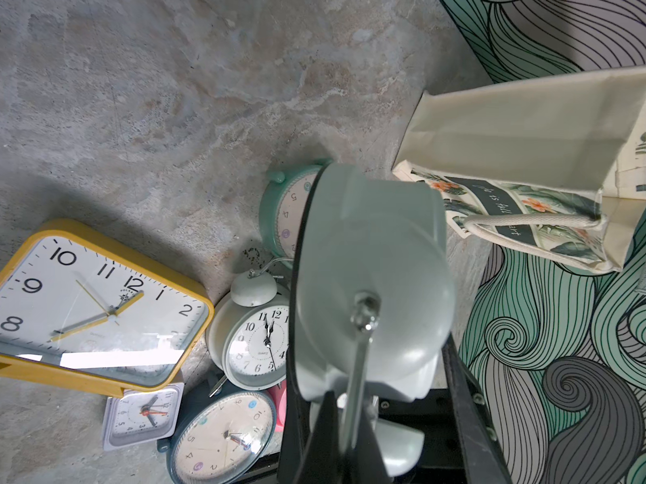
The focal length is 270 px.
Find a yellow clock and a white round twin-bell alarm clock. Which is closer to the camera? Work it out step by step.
Yellow clock: pixel (87, 318), depth: about 22.6 cm
White round twin-bell alarm clock: pixel (248, 336), depth: about 30.3 cm
Compare the depths: 22.6 < 30.3
Closer to the camera: yellow clock
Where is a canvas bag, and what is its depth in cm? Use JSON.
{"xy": [531, 152], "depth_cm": 30.5}
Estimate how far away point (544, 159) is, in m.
0.293
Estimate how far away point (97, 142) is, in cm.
22.8
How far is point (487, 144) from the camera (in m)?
0.343
